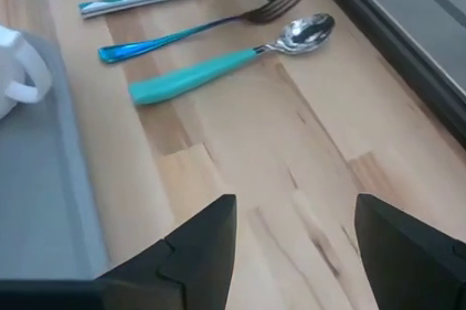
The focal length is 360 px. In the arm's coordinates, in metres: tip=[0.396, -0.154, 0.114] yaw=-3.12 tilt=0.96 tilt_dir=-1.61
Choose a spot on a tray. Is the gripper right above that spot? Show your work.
Tray: pixel (13, 227)
Where the gripper would land: (259, 297)
Gap right in the picture ≈ -0.155 m
Gap up in the picture ≈ 0.037 m
Picture right, in the arm's axes = (cos(yaw), sin(yaw)) = (cos(-3.12), sin(-3.12)) = (-1.000, -0.022)
Picture up, in the arm's axes = (-sin(yaw), cos(yaw)) = (0.022, -1.000)
Move = gap right · picture right + gap up · picture up = -0.155 · (-1.000, -0.022) + 0.037 · (0.022, -1.000) = (0.156, -0.034) m
Target = tip + move = (0.396, -0.154) + (0.156, -0.034) = (0.552, -0.188) m
Length of the move = √(0.156² + (-0.034)²) = 0.160 m
Lined up (within 0.02 m)? 0.160 ≥ 0.02, so no
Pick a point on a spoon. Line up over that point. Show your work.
Spoon: pixel (306, 33)
Where the gripper would land: (259, 297)
Gap right in the picture ≈ 0.040 m
Gap up in the picture ≈ 0.222 m
Picture right, in the arm's axes = (cos(yaw), sin(yaw)) = (cos(-3.12), sin(-3.12)) = (-1.000, -0.022)
Picture up, in the arm's axes = (-sin(yaw), cos(yaw)) = (0.022, -1.000)
Move = gap right · picture right + gap up · picture up = 0.040 · (-1.000, -0.022) + 0.222 · (0.022, -1.000) = (-0.035, -0.223) m
Target = tip + move = (0.396, -0.154) + (-0.035, -0.223) = (0.361, -0.377) m
Length of the move = √((-0.035)² + (-0.223)²) = 0.226 m
Lined up already (within 0.02 m)? 0.226 ≥ 0.02, so no
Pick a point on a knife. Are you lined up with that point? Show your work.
Knife: pixel (92, 9)
Where the gripper would land: (259, 297)
Gap right in the picture ≈ -0.161 m
Gap up in the picture ≈ 0.249 m
Picture right, in the arm's axes = (cos(yaw), sin(yaw)) = (cos(-3.12), sin(-3.12)) = (-1.000, -0.022)
Picture up, in the arm's axes = (-sin(yaw), cos(yaw)) = (0.022, -1.000)
Move = gap right · picture right + gap up · picture up = -0.161 · (-1.000, -0.022) + 0.249 · (0.022, -1.000) = (0.166, -0.245) m
Target = tip + move = (0.396, -0.154) + (0.166, -0.245) = (0.562, -0.399) m
Length of the move = √(0.166² + (-0.245)²) = 0.296 m
Lined up (within 0.02 m)? 0.296 ≥ 0.02, so no
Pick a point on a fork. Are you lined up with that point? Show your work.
Fork: pixel (117, 53)
Where the gripper would land: (259, 297)
Gap right in the picture ≈ -0.125 m
Gap up in the picture ≈ 0.194 m
Picture right, in the arm's axes = (cos(yaw), sin(yaw)) = (cos(-3.12), sin(-3.12)) = (-1.000, -0.022)
Picture up, in the arm's axes = (-sin(yaw), cos(yaw)) = (0.022, -1.000)
Move = gap right · picture right + gap up · picture up = -0.125 · (-1.000, -0.022) + 0.194 · (0.022, -1.000) = (0.129, -0.191) m
Target = tip + move = (0.396, -0.154) + (0.129, -0.191) = (0.525, -0.345) m
Length of the move = √(0.129² + (-0.191)²) = 0.230 m
Lined up (within 0.02 m)? 0.230 ≥ 0.02, so no
